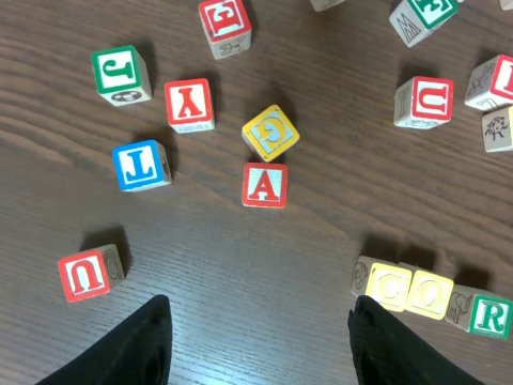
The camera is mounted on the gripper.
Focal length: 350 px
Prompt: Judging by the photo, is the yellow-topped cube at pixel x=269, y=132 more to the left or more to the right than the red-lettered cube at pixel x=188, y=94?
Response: right

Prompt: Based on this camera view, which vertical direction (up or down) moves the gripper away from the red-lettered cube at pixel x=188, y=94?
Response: down

